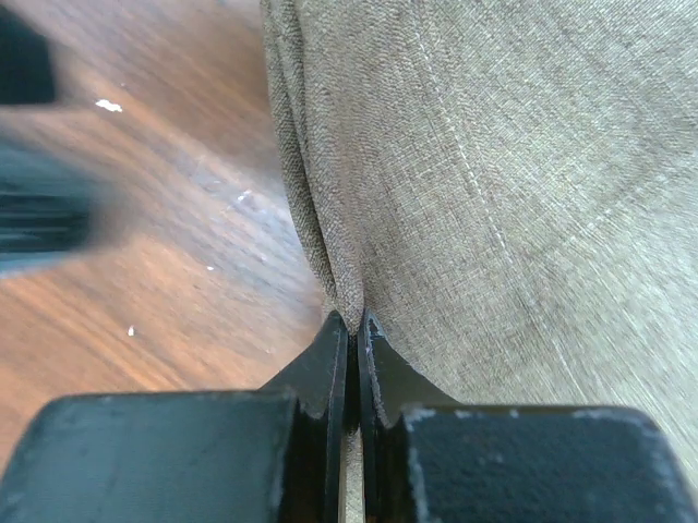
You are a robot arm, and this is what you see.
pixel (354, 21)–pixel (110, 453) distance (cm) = 13.6
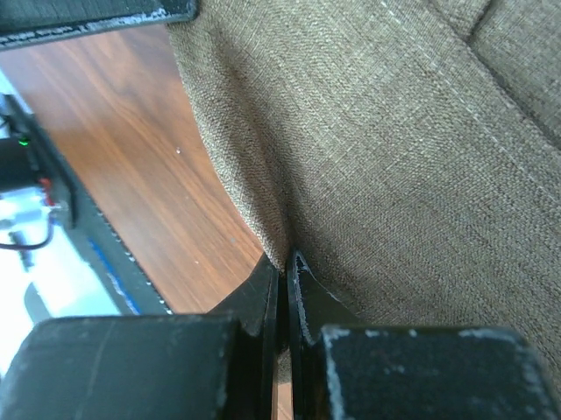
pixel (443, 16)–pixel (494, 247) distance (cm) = 6.7
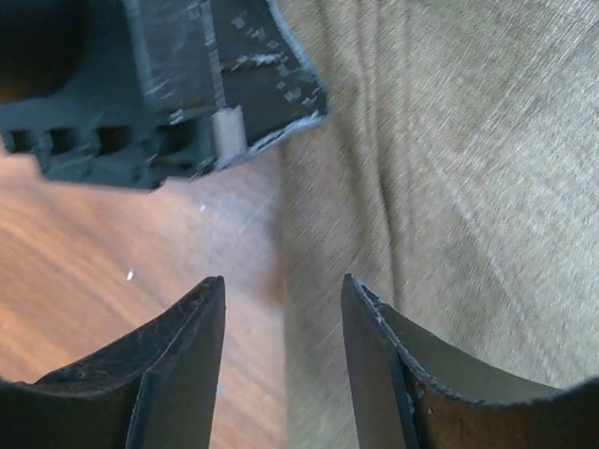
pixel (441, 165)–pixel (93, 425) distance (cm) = 16.4
